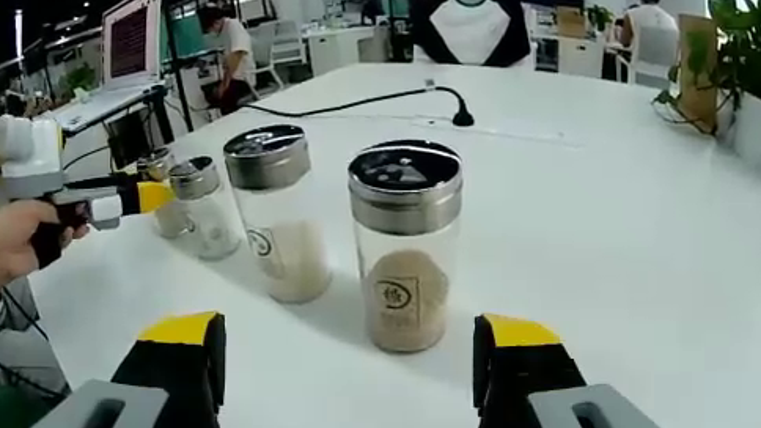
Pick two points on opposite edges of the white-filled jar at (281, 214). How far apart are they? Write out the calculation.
Actual span ≈ 4.6 cm
Edge pixels: (244, 221), (314, 208)
Span in pixels = √((314 - 244)² + (221 - 208)²) = 71 px
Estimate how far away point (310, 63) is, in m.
3.54
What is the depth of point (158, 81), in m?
0.62
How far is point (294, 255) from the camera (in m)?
0.21
